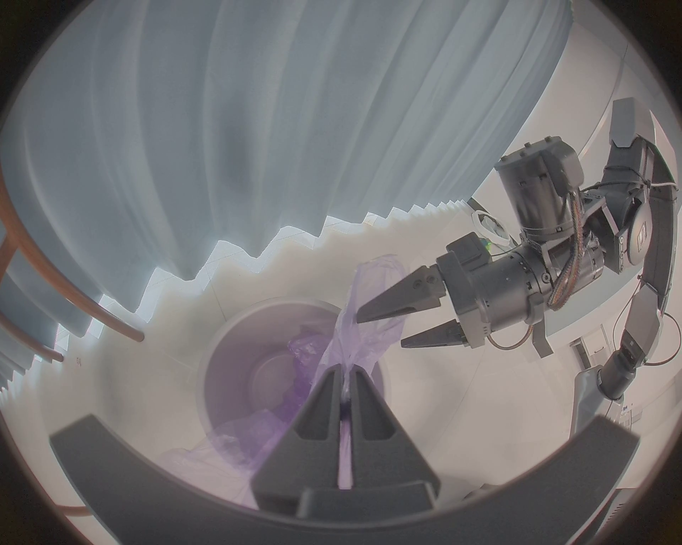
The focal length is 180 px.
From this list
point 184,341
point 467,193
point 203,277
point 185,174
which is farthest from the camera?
point 467,193

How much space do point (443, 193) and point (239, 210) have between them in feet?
3.82

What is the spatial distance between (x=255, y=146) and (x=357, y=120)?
0.774 ft

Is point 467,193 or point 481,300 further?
point 467,193

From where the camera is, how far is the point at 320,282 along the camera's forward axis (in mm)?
554

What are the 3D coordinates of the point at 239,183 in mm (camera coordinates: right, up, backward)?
(-211, 187, -333)

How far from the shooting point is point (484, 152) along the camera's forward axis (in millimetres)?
863

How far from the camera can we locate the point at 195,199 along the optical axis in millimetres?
314

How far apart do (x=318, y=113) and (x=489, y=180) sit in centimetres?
184.0

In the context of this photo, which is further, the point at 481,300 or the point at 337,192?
the point at 337,192

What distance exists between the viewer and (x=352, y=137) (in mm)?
372

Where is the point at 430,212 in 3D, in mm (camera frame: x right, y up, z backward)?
(610, 411, -1131)

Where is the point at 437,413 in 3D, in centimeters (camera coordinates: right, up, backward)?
(27.8, -40.5, -40.8)

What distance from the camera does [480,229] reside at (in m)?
1.28

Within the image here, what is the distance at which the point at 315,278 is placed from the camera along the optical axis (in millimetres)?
558

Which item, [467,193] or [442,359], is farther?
[467,193]

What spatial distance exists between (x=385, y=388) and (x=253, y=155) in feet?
1.36

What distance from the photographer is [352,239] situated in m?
0.72

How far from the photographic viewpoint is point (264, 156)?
28.1 cm

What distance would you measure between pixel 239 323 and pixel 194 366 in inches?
11.04

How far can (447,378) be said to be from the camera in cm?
48.4

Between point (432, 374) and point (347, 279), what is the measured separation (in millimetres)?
402

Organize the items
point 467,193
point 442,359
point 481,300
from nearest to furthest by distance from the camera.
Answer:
point 481,300 → point 442,359 → point 467,193
